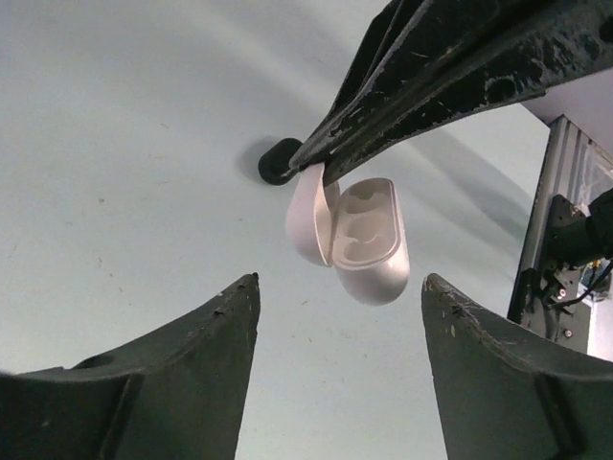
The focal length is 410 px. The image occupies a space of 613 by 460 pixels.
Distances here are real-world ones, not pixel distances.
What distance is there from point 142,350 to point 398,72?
0.109m

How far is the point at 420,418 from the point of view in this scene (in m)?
0.417

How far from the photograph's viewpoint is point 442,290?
0.392 feet

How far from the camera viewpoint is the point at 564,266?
1.847 ft

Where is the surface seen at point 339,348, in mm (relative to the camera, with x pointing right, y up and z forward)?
(34, -120, 417)

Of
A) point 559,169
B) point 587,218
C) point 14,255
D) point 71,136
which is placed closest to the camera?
point 14,255

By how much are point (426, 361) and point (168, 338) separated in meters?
0.409

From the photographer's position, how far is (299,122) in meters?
0.511

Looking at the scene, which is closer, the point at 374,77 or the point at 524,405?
the point at 524,405

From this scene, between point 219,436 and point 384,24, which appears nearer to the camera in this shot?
point 219,436

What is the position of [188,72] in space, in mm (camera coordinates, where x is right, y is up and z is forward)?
(-133, 179, 481)

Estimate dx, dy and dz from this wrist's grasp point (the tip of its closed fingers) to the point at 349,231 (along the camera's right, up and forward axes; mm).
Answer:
(3, 19, -1)

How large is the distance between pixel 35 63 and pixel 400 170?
0.414 metres

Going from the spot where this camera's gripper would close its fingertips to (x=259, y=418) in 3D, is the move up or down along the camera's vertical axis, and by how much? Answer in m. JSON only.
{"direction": "down", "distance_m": 0.146}

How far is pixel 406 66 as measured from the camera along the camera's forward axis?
130 mm

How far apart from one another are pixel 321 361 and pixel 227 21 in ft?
1.411

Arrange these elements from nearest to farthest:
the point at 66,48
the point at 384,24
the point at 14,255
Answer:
the point at 384,24 → the point at 14,255 → the point at 66,48

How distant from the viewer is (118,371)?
67 millimetres

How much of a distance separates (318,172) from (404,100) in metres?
0.041

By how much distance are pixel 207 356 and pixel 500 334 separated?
2.54 inches

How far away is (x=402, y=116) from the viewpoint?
0.457 feet

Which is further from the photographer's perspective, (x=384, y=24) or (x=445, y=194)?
(x=445, y=194)

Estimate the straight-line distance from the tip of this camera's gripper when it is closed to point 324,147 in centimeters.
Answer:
5.1

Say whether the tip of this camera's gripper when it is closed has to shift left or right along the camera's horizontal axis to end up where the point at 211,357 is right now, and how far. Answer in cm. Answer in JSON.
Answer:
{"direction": "left", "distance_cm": 3.4}

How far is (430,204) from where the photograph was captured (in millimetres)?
539

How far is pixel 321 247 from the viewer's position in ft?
0.452

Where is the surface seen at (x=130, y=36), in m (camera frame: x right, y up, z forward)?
(-0.193, 0.214, 0.473)
